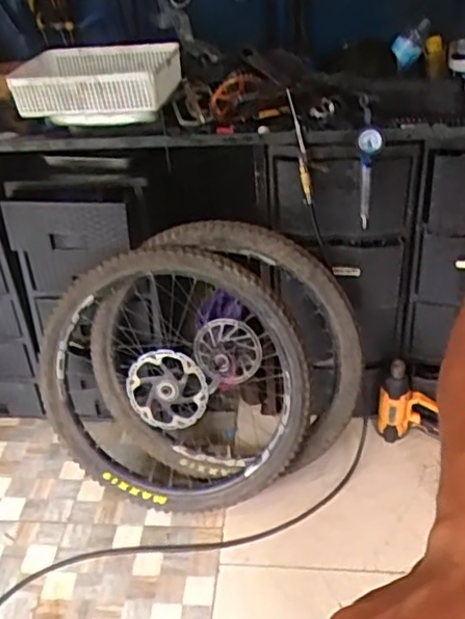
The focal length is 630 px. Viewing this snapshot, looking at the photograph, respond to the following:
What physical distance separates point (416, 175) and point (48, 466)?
1.256 m

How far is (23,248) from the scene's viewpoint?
1.588 metres

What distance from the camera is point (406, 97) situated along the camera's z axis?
1356mm

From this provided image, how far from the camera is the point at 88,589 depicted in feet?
4.833

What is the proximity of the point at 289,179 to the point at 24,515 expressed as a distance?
1095 millimetres

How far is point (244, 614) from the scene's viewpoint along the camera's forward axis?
1.405m

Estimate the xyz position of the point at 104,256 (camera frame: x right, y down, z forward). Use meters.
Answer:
(-0.336, -0.141, 1.653)

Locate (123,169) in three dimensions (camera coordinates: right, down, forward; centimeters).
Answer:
(-27.3, -35.0, 156.6)

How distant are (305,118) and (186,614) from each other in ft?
3.639

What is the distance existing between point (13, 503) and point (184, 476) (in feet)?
1.520

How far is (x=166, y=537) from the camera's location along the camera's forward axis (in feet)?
5.129

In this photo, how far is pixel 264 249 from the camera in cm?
146.7

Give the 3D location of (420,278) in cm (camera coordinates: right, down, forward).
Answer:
(46.8, -7.7, 155.2)

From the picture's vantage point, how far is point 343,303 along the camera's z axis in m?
1.457

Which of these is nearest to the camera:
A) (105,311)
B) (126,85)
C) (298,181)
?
(126,85)

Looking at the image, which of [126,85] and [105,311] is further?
[105,311]

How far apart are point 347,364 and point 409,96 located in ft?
2.040

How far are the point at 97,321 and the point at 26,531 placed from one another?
1.829 ft

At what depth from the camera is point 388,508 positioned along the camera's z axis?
5.382ft

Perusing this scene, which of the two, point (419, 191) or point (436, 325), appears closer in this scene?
point (419, 191)

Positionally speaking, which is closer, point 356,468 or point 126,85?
point 126,85

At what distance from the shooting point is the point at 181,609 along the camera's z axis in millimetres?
1407

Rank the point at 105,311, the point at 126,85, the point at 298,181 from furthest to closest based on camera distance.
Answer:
1. the point at 105,311
2. the point at 298,181
3. the point at 126,85
